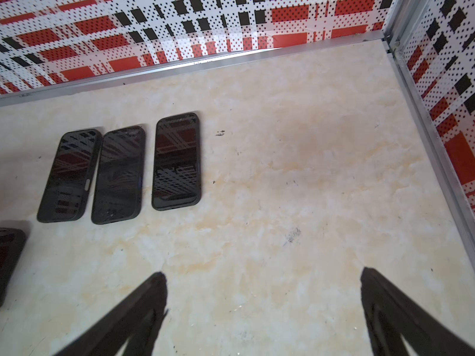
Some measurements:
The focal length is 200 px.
Input: How far ahead of your fingertips is the black phone case seen at (77, 217), counting only the way the gripper faces? Use a full sentence.
Output: The axial distance from the jaws to the black phone case seen at (77, 217) is 186 mm.
Input: what sideways move puts the gripper in line with the black phone case seen at (77, 217)? Use a full sentence.
Output: The side offset from the fingertips to the black phone case seen at (77, 217) works out to 284 mm to the left.
